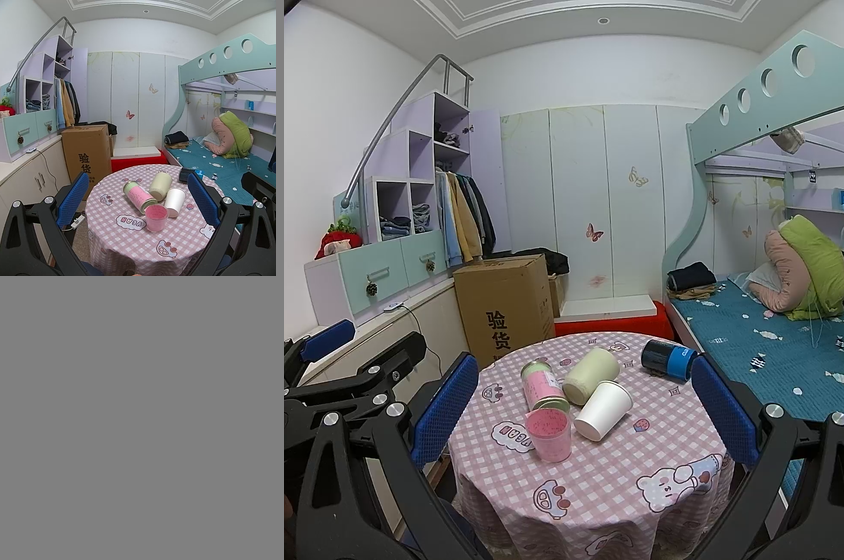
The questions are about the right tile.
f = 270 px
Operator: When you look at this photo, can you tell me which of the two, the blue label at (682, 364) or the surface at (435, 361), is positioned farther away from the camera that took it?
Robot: the surface at (435, 361)
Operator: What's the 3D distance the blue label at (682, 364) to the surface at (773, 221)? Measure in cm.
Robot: 197.6 centimeters
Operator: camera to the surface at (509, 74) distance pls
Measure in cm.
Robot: 162.2 centimeters
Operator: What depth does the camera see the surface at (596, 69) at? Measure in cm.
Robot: 155.0 centimeters
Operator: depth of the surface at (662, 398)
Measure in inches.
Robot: 17.4 inches
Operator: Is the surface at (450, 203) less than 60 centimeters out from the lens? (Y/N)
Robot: N
